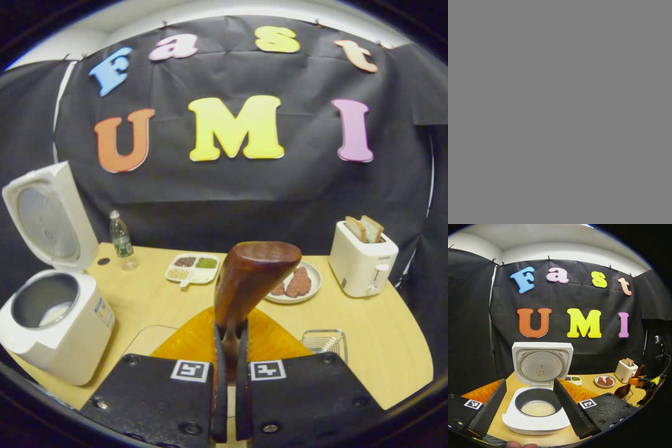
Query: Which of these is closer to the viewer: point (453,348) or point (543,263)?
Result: point (453,348)
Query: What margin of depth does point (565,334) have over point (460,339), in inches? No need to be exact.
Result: 17
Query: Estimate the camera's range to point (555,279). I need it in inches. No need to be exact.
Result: 33
